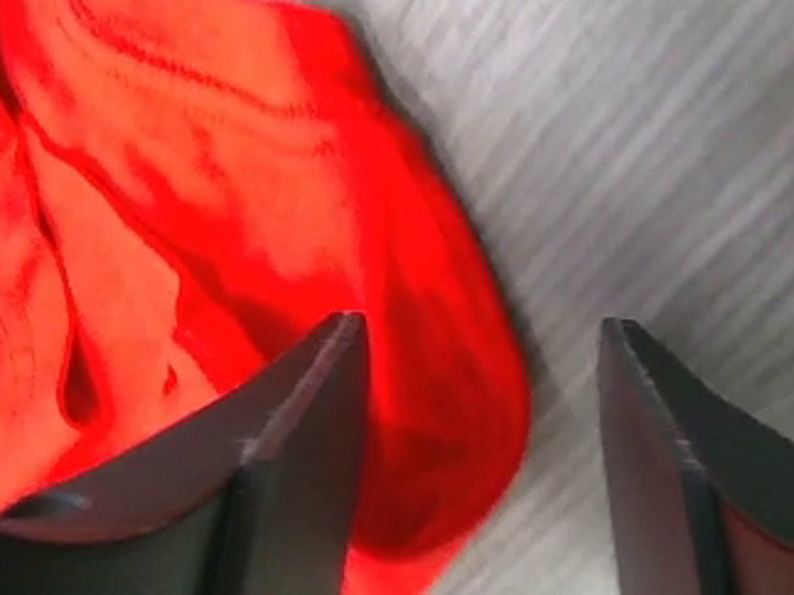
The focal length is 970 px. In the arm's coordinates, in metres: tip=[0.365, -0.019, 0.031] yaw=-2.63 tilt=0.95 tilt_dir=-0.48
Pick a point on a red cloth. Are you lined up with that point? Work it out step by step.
Red cloth: pixel (40, 183)
Where the gripper would land if lowered straight down: (542, 326)
Gap right in the image: about -0.135 m
Gap up in the image: about 0.019 m
Image right, in the arm's axes = (cos(yaw), sin(yaw)) = (cos(-2.63), sin(-2.63)) = (-0.872, -0.490)
Image up, in the arm's axes = (-sin(yaw), cos(yaw)) = (0.490, -0.872)
Move = gap right * image right + gap up * image up = -0.135 * (-0.872, -0.490) + 0.019 * (0.490, -0.872) = (0.127, 0.050) m
Target = tip + move = (0.365, -0.019) + (0.127, 0.050) = (0.492, 0.031) m
Length of the move = sqrt(0.127^2 + 0.050^2) = 0.136 m
Lined up (within 0.02 m)? 0.136 >= 0.02, so no
